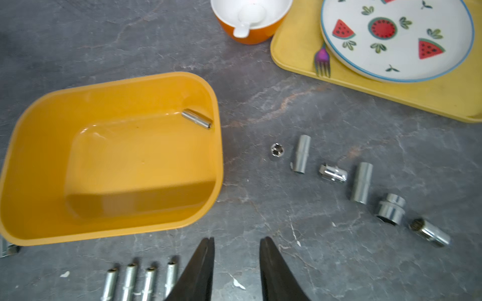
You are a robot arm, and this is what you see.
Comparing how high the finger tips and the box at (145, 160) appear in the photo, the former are lower.
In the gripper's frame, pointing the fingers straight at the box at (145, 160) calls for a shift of 13.2 centimeters left and 3.4 centimeters down.
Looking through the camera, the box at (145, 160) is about 24.3 centimeters away.
